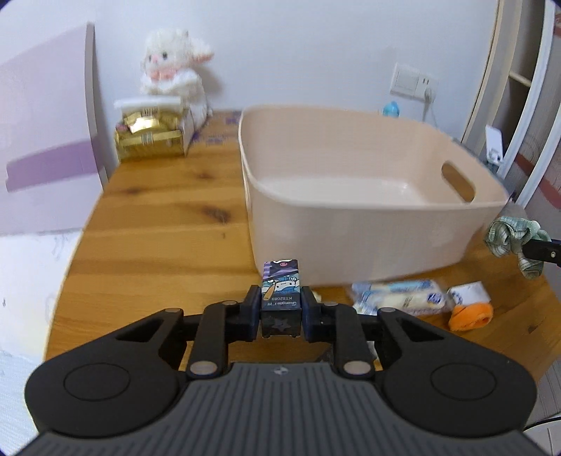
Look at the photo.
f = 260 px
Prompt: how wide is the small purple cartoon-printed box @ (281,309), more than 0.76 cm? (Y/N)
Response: Y

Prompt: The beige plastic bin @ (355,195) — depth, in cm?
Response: 37.6 cm

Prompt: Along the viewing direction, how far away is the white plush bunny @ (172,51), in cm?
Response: 39.3 cm

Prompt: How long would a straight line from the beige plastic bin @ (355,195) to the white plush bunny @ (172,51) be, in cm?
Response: 44.1 cm

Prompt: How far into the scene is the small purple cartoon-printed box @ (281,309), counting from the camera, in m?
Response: 0.117 m

